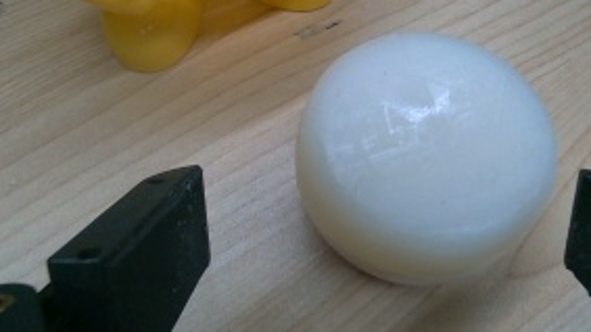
Question: If the camera turned toward the smooth white ball and badly overshot, from which edge of the view would the smooth white ball leave, left or right?
Answer: left

Question: If you pull the smooth white ball toward the centre of the photo, on which side of it are you, left or right?
Answer: left

